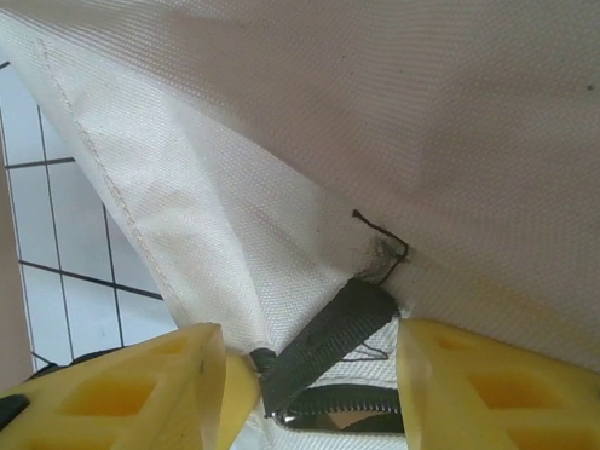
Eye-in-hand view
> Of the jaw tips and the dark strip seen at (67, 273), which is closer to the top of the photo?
The dark strip seen at (67, 273)
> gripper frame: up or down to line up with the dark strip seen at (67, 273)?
Down
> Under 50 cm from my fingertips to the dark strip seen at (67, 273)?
Yes
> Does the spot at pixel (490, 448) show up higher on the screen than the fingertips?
No
